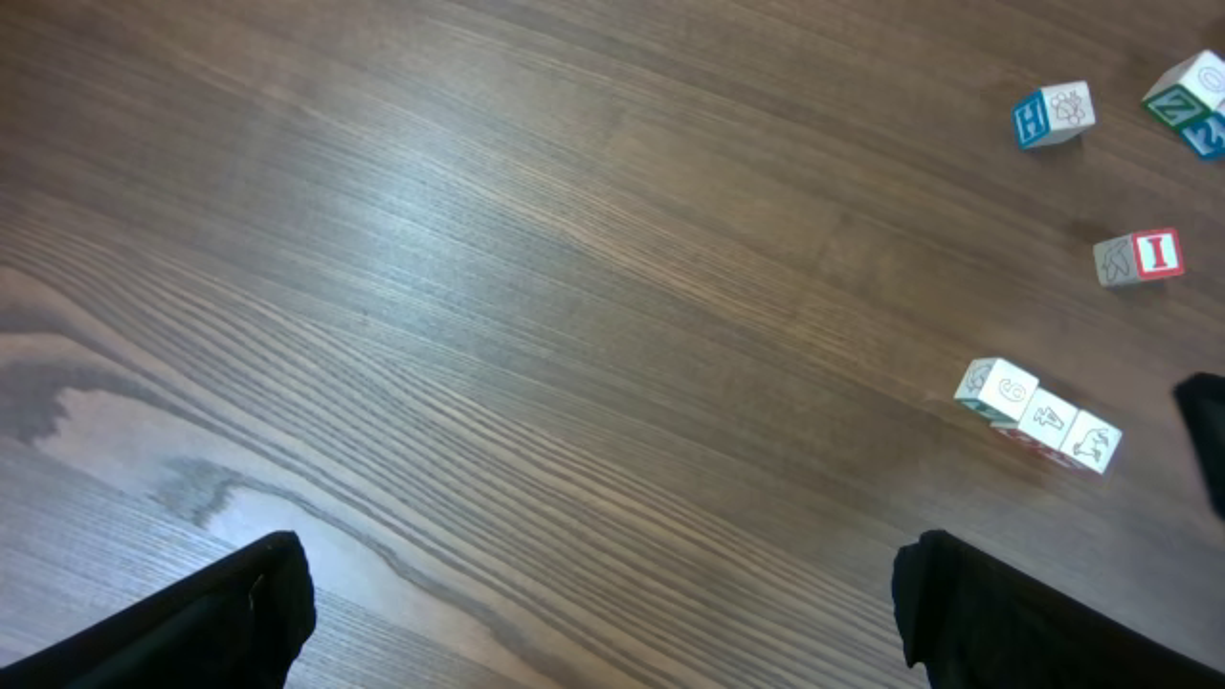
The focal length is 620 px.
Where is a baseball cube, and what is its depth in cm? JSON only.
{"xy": [1053, 115], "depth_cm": 40.0}
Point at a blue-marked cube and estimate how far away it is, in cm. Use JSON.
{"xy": [1183, 96], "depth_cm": 40.9}
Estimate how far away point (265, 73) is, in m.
0.427
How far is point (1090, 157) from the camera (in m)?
0.429
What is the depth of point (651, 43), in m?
0.433
